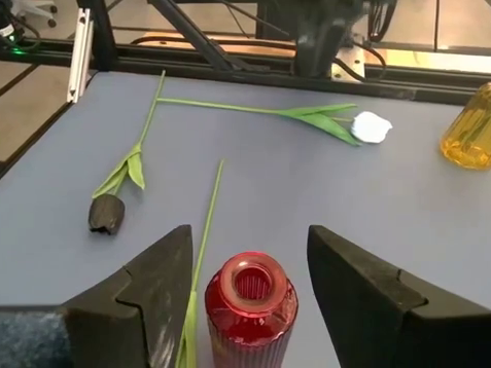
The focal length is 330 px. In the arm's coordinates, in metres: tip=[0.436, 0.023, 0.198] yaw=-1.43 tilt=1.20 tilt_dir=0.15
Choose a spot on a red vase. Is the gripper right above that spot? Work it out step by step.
Red vase: pixel (250, 291)
Where the gripper would land: (245, 340)
Offset right in the image ≈ 0.003 m
Offset up in the image ≈ 0.024 m
Image right, in the arm's axes = (cos(yaw), sin(yaw)) = (cos(-1.43), sin(-1.43)) = (0.140, -0.990)
Image up, in the arm's axes = (-sin(yaw), cos(yaw)) = (0.990, 0.140)
Move = offset right × image right + offset up × image up = 0.003 × (0.140, -0.990) + 0.024 × (0.990, 0.140) = (0.024, 0.000) m
Goal = tip + move = (0.436, 0.023) + (0.024, 0.000) = (0.460, 0.023) m
Length of the move = √(0.024² + 0.000²) = 0.024 m
Lined up (within 0.02 m)? 0.024 ≥ 0.02, so no
